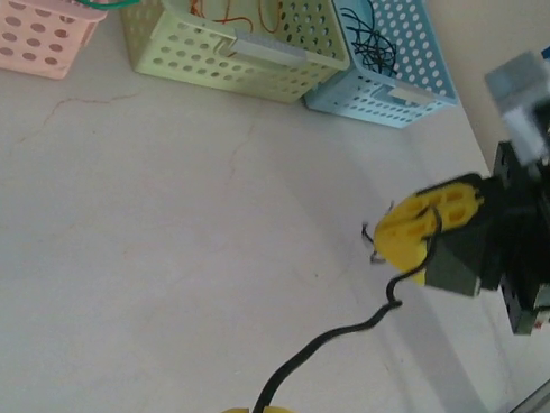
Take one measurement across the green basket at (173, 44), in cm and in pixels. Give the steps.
Physical size ≈ 21.3 cm
Edges: (129, 51), (346, 51)
Size in pixels = 346 - 129 = 217 px
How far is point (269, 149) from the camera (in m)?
0.459
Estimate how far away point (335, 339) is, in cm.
43.1
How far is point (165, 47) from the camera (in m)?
0.361
